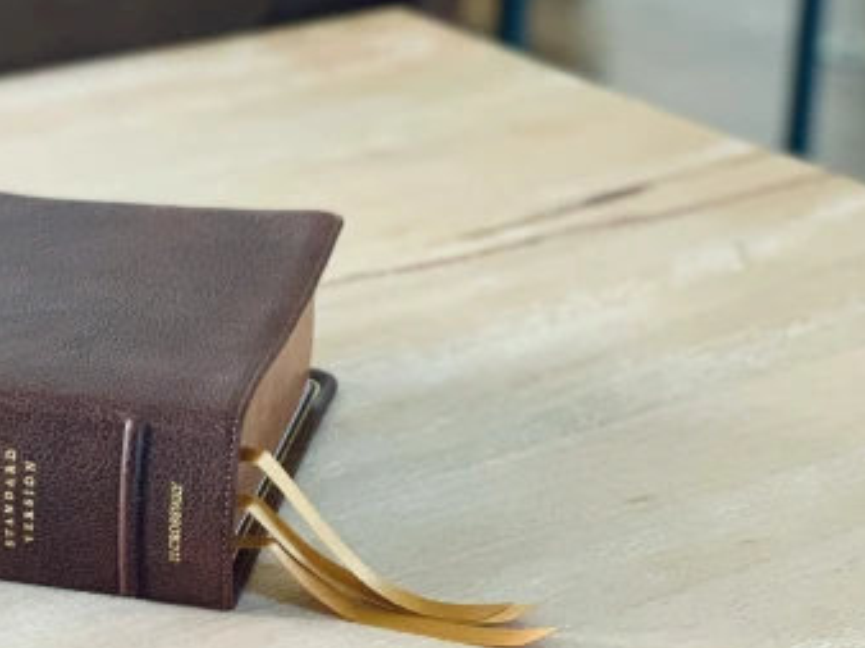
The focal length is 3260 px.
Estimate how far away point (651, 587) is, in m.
0.87
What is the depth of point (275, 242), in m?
0.94
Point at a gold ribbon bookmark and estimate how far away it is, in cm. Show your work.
Position in the image: (359, 580)
Edges: (239, 503), (523, 646)
Apparent size = sqrt((523 - 239)**2 + (646 - 503)**2) = 318 px
Real size ~ 8.4 cm
Distance = focal length * real size / apparent size = 3260 * 8.4 / 318 = 86.1 cm
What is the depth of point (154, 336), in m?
0.90
